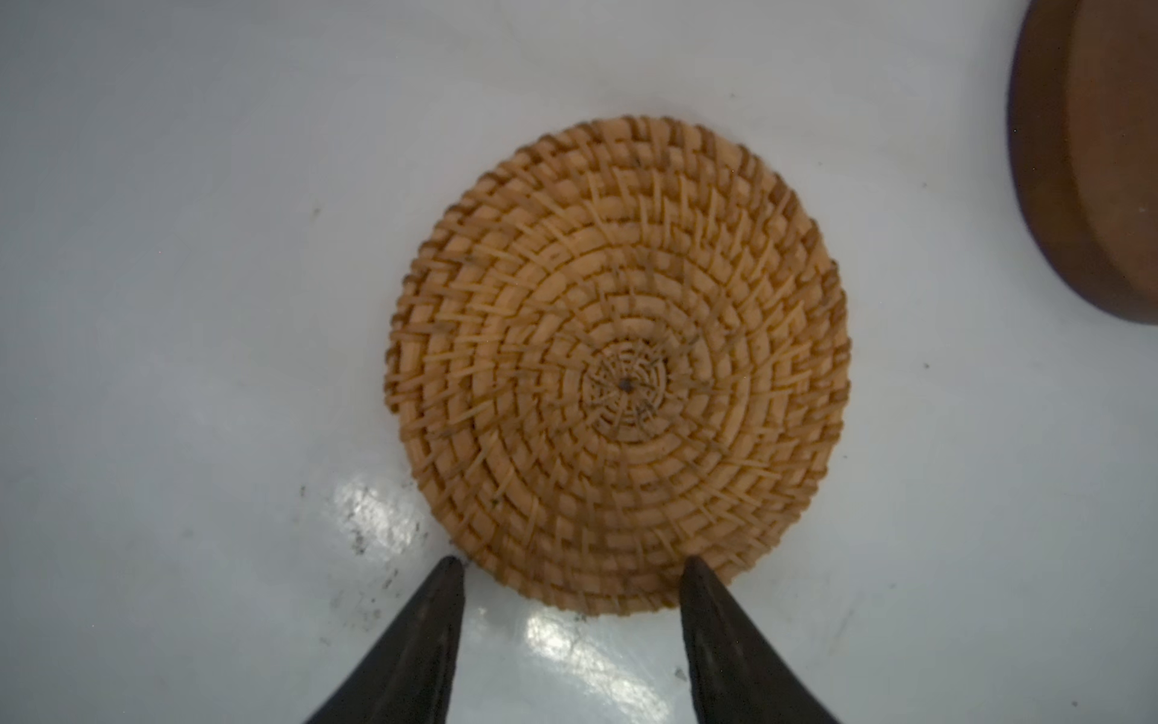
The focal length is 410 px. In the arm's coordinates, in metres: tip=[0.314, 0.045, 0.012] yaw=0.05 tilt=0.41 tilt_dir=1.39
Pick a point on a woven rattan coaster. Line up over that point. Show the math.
Woven rattan coaster: at (616, 370)
Where the gripper would land: (569, 585)
Offset right in the image ~ 0.011 m
Offset up in the image ~ 0.047 m
Image right, in the arm's axes = (cos(yaw), sin(yaw)) = (cos(0.05), sin(0.05)) = (0.999, 0.050)
Image up, in the arm's axes = (-sin(yaw), cos(yaw)) = (-0.050, 0.999)
Move = offset right * image right + offset up * image up = 0.011 * (0.999, 0.050) + 0.047 * (-0.050, 0.999) = (0.009, 0.048) m
Goal = tip + move = (0.314, 0.045) + (0.009, 0.048) = (0.323, 0.093) m
Length of the move = sqrt(0.009**2 + 0.048**2) = 0.049 m
Lined up to begin with (within 0.02 m)? 0.049 >= 0.02, so no
